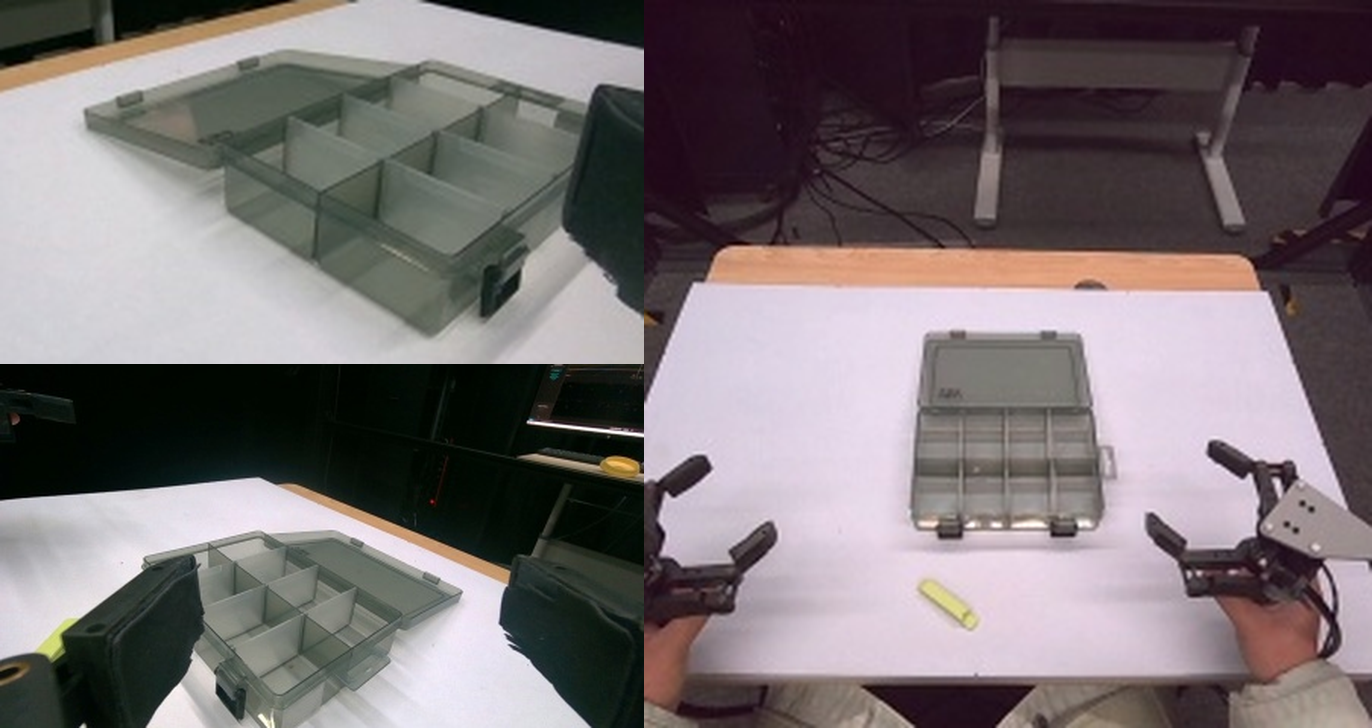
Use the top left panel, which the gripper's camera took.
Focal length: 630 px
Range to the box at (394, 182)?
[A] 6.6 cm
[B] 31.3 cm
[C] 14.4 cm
B

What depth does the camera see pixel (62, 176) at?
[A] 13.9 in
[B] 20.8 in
A

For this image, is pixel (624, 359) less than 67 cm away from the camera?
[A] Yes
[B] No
A

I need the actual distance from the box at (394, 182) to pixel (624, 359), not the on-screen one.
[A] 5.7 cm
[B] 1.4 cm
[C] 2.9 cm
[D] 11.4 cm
D

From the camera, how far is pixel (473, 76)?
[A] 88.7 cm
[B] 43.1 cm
B

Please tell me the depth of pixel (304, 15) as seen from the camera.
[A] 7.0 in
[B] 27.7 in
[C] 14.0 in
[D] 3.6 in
B

